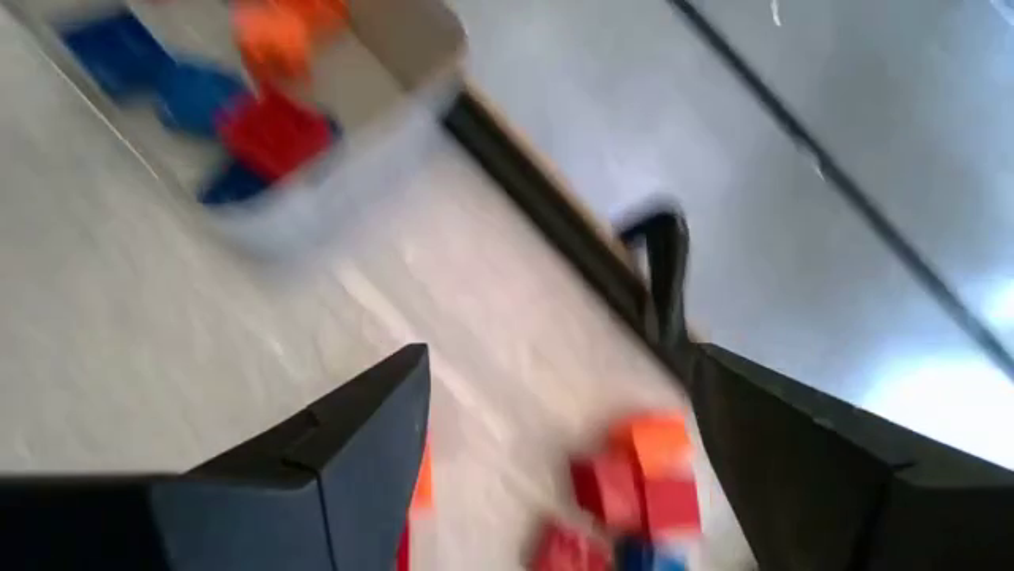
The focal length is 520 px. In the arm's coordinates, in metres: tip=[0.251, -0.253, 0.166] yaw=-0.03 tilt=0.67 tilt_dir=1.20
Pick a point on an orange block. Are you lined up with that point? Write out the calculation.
Orange block: at (650, 435)
Going straight down, the gripper lands at: (443, 403)
Offset right in the picture ≈ 0.101 m
Offset up in the picture ≈ -0.015 m
Picture right, in the arm's axes = (cos(yaw), sin(yaw)) = (cos(-0.03), sin(-0.03)) = (1.000, -0.030)
Picture up, in the arm's axes = (-sin(yaw), cos(yaw)) = (0.030, 1.000)
Move = offset right × picture right + offset up × picture up = 0.101 × (1.000, -0.030) + (-0.015) × (0.030, 1.000) = (0.101, -0.018) m
Target = tip + move = (0.251, -0.253) + (0.101, -0.018) = (0.352, -0.271) m
Length of the move = √(0.101² + (-0.018)²) = 0.103 m
Lined up (within 0.02 m)? 0.103 ≥ 0.02, so no
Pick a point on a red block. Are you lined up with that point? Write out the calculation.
Red block: at (273, 132)
Going straight down, the gripper lands at: (443, 403)
Offset right in the picture ≈ -0.085 m
Offset up in the picture ≈ 0.109 m
Picture right, in the arm's axes = (cos(yaw), sin(yaw)) = (cos(-0.03), sin(-0.03)) = (1.000, -0.030)
Picture up, in the arm's axes = (-sin(yaw), cos(yaw)) = (0.030, 1.000)
Move = offset right × picture right + offset up × picture up = -0.085 × (1.000, -0.030) + 0.109 × (0.030, 1.000) = (-0.082, 0.112) m
Target = tip + move = (0.251, -0.253) + (-0.082, 0.112) = (0.169, -0.141) m
Length of the move = √((-0.082)² + 0.112²) = 0.139 m
Lined up (within 0.02 m)? 0.139 ≥ 0.02, so no
